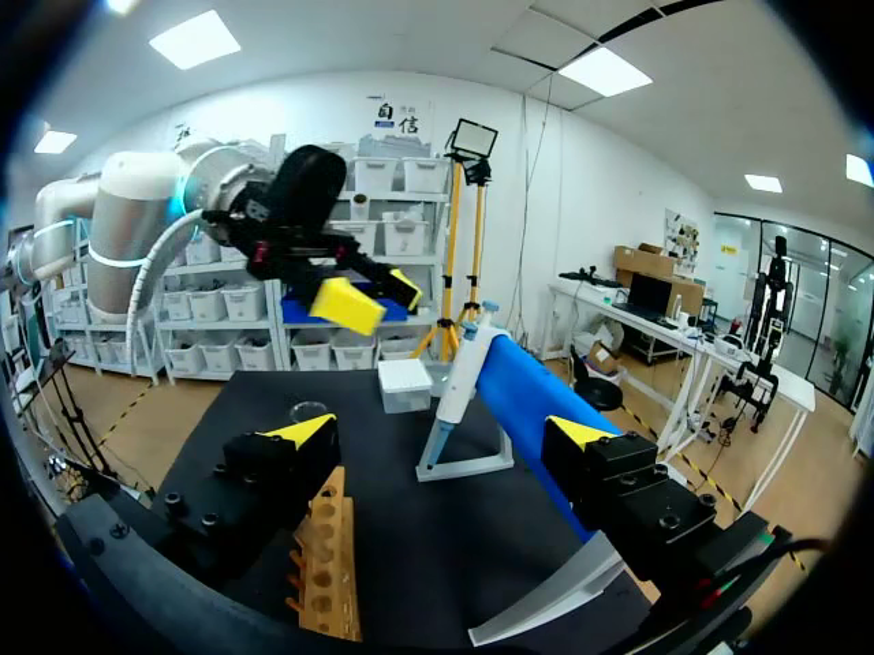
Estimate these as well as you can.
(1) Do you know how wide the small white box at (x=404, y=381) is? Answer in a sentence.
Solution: A grasp on the small white box at (x=404, y=381) requires a jaw opening of about 10.5 cm.
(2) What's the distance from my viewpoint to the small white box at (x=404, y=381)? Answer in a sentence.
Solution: The distance from the camera to the small white box at (x=404, y=381) is 59.7 cm.
